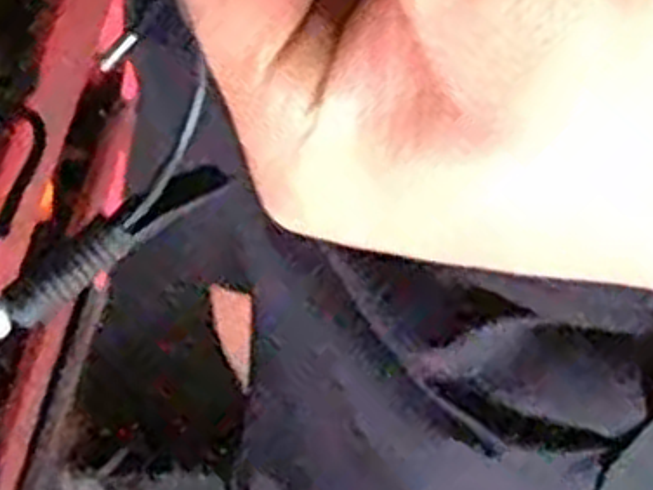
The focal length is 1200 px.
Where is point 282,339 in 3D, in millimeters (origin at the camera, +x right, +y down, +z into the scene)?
(-20, 40, 520)

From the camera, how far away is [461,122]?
7.34 inches

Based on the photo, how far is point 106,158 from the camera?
43.2 cm

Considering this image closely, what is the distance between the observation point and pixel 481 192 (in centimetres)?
19.2

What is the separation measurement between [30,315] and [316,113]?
0.199 meters

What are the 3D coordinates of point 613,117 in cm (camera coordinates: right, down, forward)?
(4.1, -1.9, 18.1)

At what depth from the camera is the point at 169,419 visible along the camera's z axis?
3.627ft

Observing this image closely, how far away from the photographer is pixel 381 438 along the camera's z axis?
474 mm

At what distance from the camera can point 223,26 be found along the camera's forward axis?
7.78 inches

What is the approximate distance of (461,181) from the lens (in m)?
0.192

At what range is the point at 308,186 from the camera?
0.203 metres

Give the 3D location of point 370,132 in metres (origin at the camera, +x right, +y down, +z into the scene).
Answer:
(0.007, -0.018, 0.192)

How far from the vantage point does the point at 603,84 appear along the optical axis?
0.585 ft
